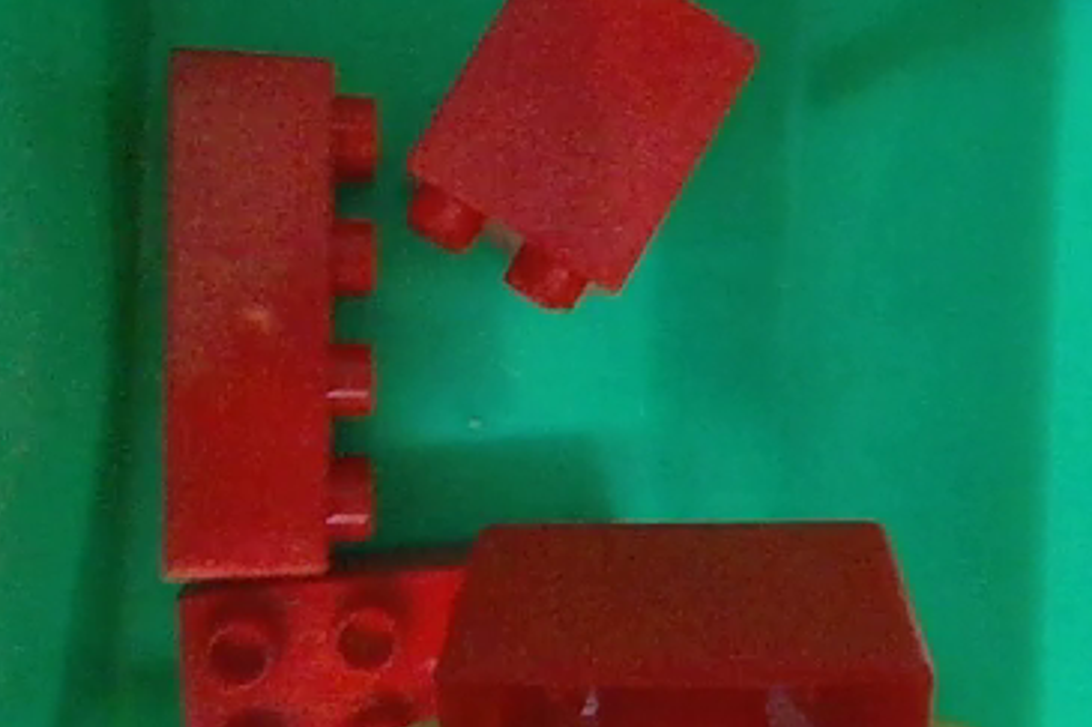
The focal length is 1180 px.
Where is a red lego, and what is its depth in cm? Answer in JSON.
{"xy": [599, 82], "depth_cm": 15.1}
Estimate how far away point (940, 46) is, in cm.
14.5
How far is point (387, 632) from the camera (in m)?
0.155
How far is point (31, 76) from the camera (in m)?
0.115
